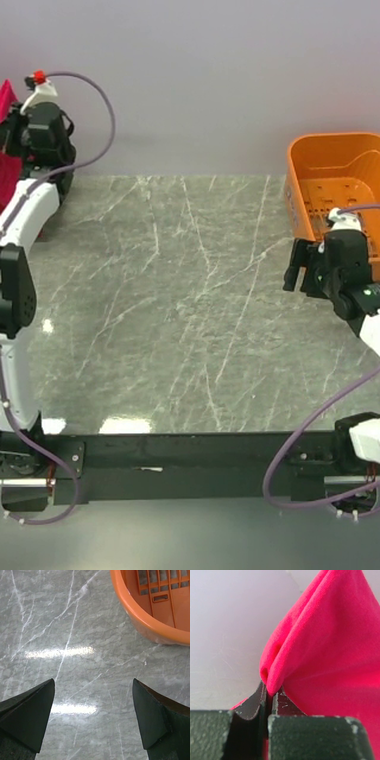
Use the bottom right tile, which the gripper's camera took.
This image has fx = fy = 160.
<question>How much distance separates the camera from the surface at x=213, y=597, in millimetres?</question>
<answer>261</answer>
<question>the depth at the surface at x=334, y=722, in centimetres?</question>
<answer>3.3</answer>
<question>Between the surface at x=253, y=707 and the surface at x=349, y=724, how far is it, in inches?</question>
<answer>2.4</answer>
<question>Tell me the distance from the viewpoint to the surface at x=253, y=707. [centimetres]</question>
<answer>8.3</answer>
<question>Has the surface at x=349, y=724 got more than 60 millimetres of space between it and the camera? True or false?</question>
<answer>false</answer>
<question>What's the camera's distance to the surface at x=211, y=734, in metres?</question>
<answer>0.030</answer>
